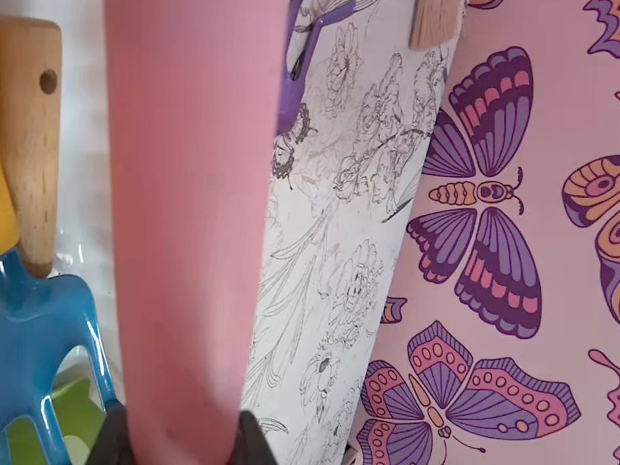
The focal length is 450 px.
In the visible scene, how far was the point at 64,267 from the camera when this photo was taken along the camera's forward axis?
16.9 cm

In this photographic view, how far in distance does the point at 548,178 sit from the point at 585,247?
0.252 ft

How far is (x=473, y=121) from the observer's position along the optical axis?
617 mm

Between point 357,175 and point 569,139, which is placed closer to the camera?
point 357,175

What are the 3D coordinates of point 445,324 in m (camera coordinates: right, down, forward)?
(0.160, 0.106, 0.663)

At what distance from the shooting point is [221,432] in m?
0.066

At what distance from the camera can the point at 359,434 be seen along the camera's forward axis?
0.730 metres

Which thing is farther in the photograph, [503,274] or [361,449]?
[361,449]

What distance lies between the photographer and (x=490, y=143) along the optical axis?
0.613 m

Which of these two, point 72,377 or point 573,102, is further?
point 573,102

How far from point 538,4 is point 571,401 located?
0.416 metres

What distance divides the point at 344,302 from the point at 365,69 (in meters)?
0.226

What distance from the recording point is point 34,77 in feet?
0.352

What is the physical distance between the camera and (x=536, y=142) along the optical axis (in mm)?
595

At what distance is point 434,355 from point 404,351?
0.119 ft

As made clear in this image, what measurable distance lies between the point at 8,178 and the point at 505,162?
58.9cm

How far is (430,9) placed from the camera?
1.420 feet

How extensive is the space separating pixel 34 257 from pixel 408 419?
0.646 metres

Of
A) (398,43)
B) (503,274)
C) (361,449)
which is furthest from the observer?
(361,449)

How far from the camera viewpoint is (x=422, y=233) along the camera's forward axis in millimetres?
660

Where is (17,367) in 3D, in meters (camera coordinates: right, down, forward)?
(-0.091, 0.041, 0.127)

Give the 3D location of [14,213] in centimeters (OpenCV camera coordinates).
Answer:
(-8.4, -0.4, 11.2)

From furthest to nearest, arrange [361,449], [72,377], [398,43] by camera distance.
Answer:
1. [361,449]
2. [398,43]
3. [72,377]
